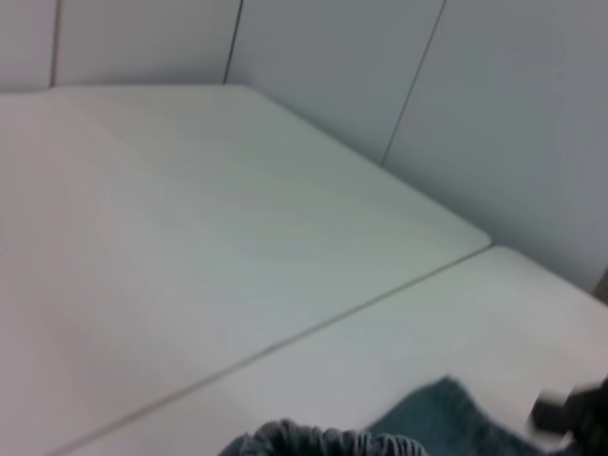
The z-distance from the camera to pixel (523, 251) is 87.9cm.
Between pixel (311, 314) and pixel (135, 358), the one that comes first in depth is pixel (135, 358).
The distance separating pixel (523, 251) and pixel (595, 371) is roughly 27.4cm.
The direct distance between pixel (370, 404) and pixel (135, 358) works out to 20.0cm.
Relative to the camera, pixel (370, 404) sits at a depth of 49.9cm.
Pixel (535, 179) sits 84.2cm from the camera.
The direct distance between pixel (535, 179) and pixel (311, 314) works out to 45.0cm.
